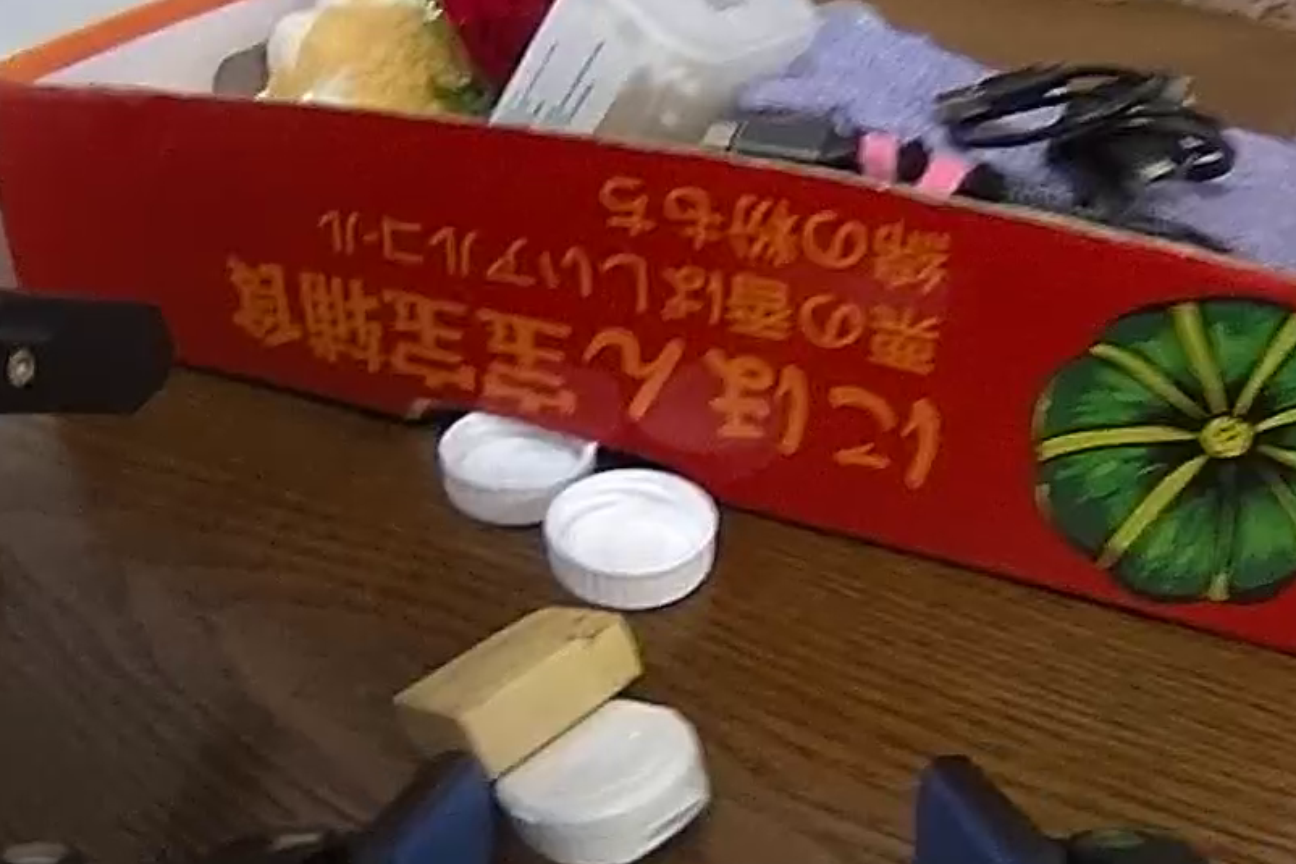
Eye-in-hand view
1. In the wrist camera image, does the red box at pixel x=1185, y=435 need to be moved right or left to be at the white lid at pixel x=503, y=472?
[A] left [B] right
A
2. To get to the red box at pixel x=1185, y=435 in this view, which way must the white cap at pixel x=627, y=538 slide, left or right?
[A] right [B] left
A
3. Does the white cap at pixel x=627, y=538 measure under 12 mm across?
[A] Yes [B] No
B
